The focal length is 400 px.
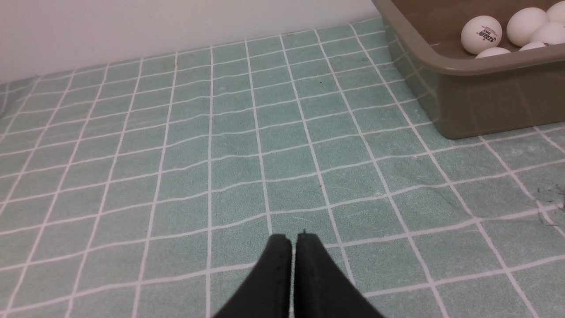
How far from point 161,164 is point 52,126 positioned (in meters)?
0.172

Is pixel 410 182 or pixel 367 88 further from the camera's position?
pixel 367 88

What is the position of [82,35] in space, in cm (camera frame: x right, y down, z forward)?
(-26.9, -17.2, 53.4)

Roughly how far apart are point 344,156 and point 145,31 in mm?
350

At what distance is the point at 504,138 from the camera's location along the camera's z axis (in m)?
0.338

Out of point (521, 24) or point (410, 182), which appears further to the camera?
point (521, 24)

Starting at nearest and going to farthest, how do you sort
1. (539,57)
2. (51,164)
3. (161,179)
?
(539,57), (161,179), (51,164)

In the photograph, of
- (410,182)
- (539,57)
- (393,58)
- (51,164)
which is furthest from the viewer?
(393,58)

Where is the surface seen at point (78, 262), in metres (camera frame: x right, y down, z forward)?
(-0.154, 0.074, 0.299)

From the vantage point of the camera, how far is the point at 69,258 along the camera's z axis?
0.995 ft

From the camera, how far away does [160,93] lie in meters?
0.476

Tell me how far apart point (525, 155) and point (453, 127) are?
0.058m

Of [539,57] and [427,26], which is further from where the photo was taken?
[427,26]

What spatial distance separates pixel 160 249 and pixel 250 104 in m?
0.193

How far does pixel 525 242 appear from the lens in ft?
0.859

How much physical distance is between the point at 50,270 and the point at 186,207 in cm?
10.7

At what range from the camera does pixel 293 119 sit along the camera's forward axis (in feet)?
1.314

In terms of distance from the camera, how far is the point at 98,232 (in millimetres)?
319

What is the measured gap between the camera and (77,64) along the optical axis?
1.835ft

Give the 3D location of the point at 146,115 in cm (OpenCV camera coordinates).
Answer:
(-15.3, -5.3, 44.2)

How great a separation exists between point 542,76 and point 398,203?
0.135 m

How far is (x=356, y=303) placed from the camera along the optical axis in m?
0.079

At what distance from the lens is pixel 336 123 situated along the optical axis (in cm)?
38.6
